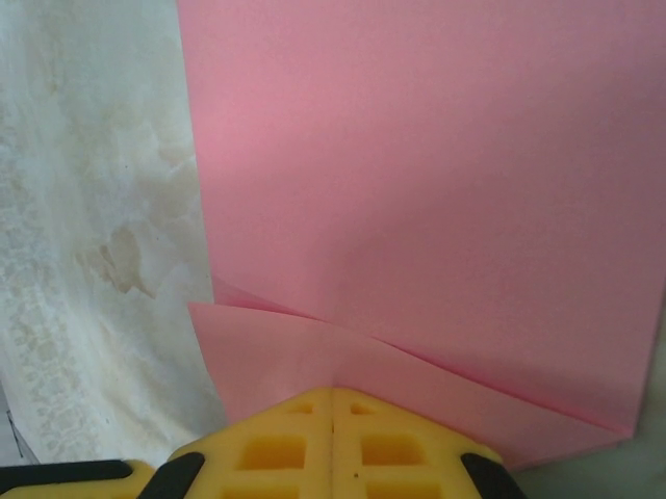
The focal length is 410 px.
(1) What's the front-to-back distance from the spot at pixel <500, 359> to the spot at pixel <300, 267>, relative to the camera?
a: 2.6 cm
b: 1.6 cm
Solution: a
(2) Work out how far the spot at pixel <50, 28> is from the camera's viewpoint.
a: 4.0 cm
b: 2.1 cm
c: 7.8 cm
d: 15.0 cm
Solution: d
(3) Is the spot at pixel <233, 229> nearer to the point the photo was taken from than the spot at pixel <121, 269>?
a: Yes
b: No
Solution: a
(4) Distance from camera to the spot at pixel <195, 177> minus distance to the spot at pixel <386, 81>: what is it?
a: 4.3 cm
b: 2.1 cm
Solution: a
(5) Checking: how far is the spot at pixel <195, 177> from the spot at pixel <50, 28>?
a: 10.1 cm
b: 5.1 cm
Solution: a
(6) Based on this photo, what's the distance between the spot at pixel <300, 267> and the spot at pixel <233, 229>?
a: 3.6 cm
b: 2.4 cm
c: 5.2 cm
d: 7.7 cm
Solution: b
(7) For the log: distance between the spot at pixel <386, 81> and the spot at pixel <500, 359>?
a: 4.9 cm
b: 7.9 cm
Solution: a
